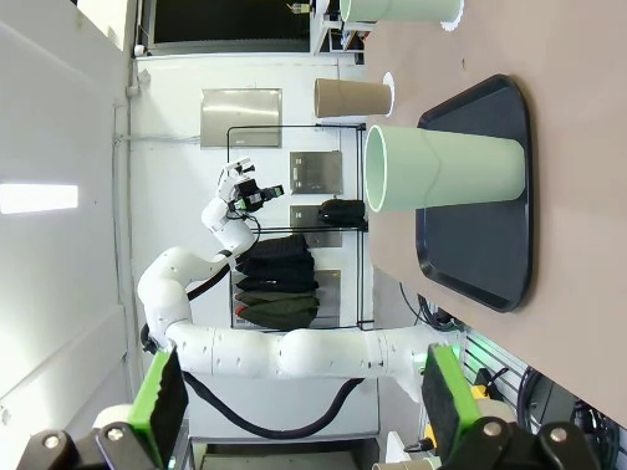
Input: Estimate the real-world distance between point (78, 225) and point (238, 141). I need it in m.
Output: 1.83
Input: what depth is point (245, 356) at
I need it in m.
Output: 0.92
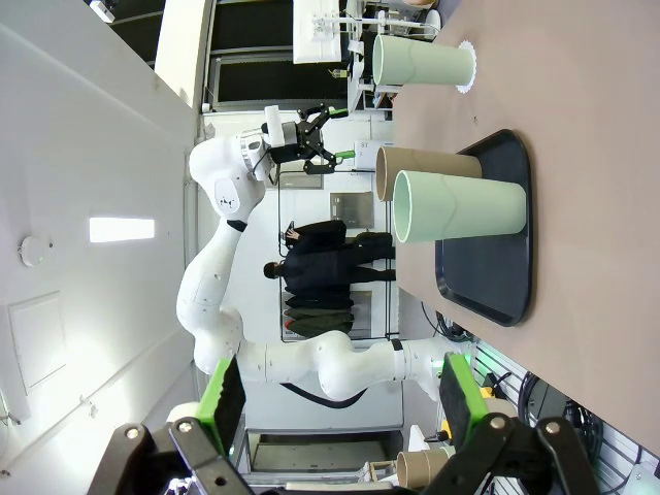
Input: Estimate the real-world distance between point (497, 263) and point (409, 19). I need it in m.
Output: 3.01
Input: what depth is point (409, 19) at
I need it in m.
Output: 2.68
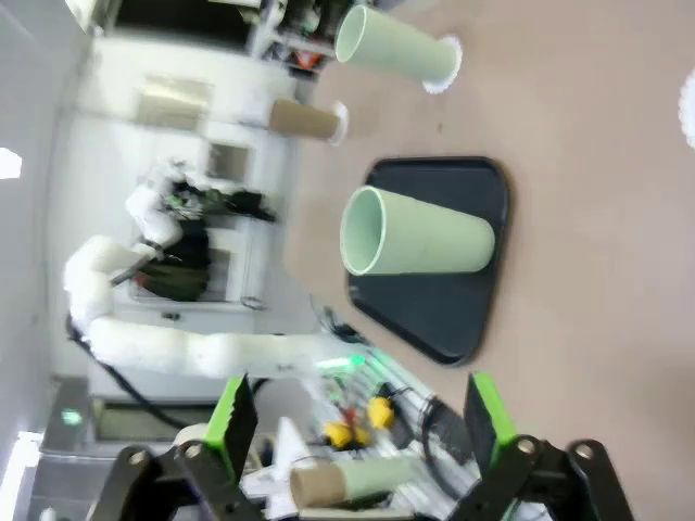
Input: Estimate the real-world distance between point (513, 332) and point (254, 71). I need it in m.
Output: 4.41
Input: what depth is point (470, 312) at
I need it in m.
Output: 0.46
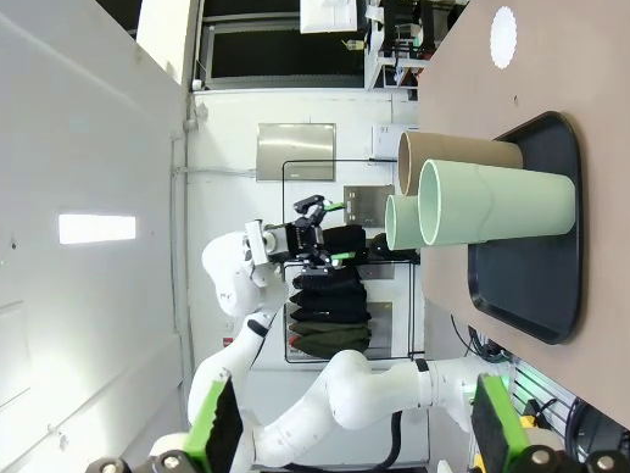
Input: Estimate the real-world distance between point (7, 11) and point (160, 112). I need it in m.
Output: 2.33
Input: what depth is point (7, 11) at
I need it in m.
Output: 1.68
